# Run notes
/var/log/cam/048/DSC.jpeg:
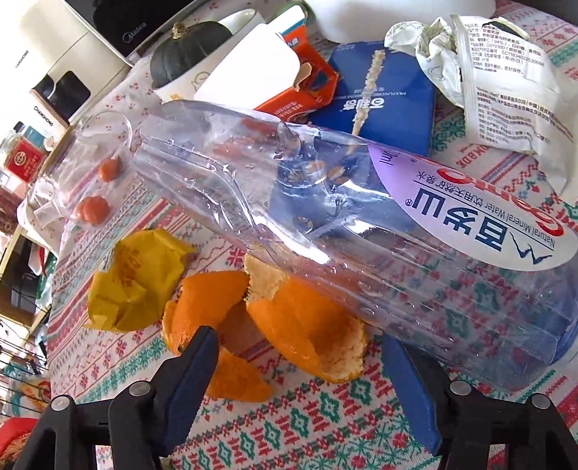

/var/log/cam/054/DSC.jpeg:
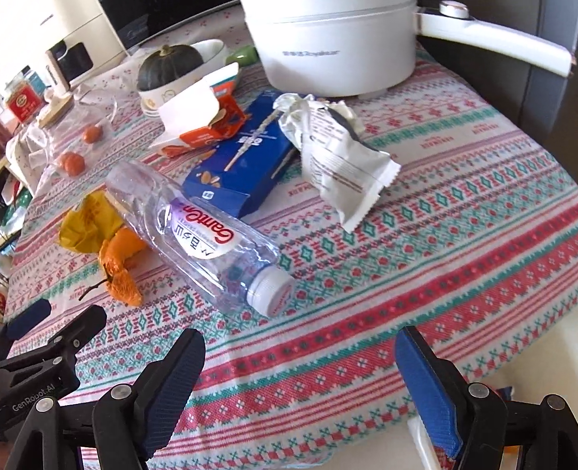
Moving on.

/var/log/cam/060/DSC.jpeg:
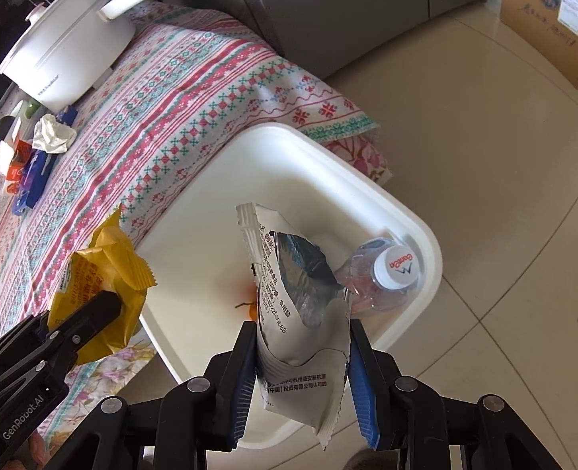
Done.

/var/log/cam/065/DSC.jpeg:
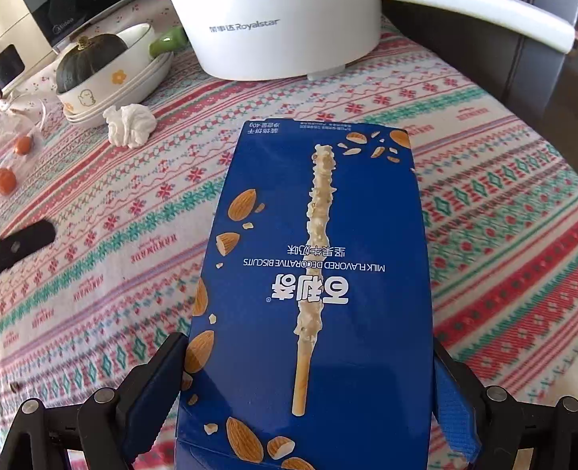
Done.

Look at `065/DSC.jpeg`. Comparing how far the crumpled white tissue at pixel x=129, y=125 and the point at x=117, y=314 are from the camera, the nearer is the point at x=117, y=314.
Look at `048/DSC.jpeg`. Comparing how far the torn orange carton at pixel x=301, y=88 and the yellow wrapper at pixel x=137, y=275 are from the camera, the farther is the yellow wrapper.
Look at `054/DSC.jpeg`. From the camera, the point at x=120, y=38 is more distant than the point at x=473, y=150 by 13.1 centimeters.
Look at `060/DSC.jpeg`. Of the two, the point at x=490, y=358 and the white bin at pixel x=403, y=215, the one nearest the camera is the white bin at pixel x=403, y=215.
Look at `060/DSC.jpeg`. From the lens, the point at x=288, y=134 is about 25.7 centimeters away.
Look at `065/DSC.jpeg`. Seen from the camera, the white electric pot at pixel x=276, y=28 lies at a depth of 20.5 centimeters.
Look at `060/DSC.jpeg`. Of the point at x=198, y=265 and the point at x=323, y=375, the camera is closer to the point at x=323, y=375.
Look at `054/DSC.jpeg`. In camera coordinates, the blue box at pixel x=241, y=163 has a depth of 27.8 centimeters.
